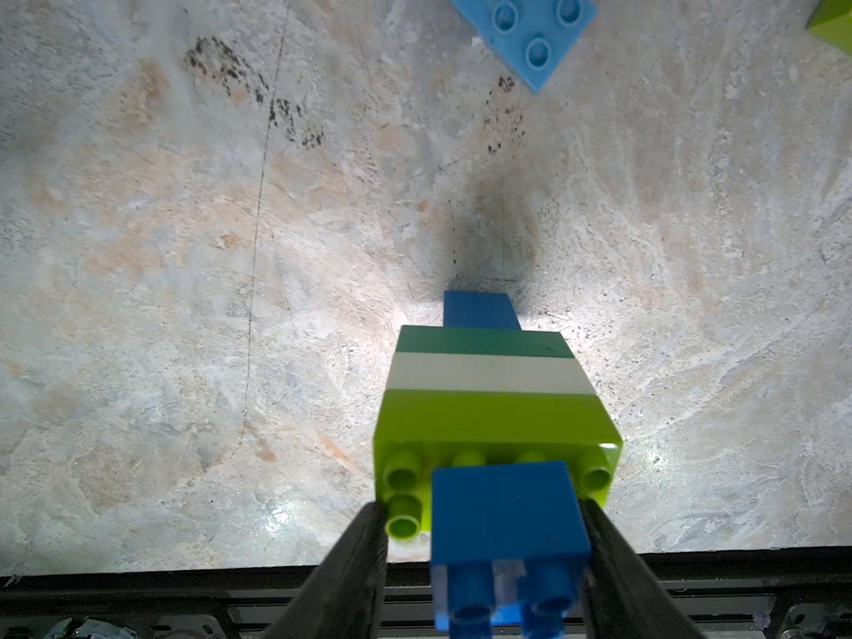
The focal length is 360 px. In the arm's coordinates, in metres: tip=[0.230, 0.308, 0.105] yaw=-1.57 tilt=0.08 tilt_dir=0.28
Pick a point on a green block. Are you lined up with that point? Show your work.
Green block: pixel (492, 411)
Going straight down, the gripper lands at: (480, 340)
Error right in the picture: about 0.004 m
Error up in the picture: about 0.023 m (as if seen from straight overhead; perspective puts the point's pixel below the landing spot)
Picture right, in the arm's axes = (cos(yaw), sin(yaw)) = (cos(-1.57), sin(-1.57)) = (0.001, -1.000)
Picture up, in the arm's axes = (-sin(yaw), cos(yaw)) = (1.000, 0.001)
Move = error right * picture right + error up * picture up = 0.004 * (0.001, -1.000) + 0.023 * (1.000, 0.001) = (0.023, -0.004) m
Target = tip + move = (0.230, 0.308) + (0.023, -0.004) = (0.253, 0.304) m
Length of the move = sqrt(0.023^2 + (-0.004)^2) = 0.023 m
Lined up (within 0.02 m)? 0.023 >= 0.02, so no
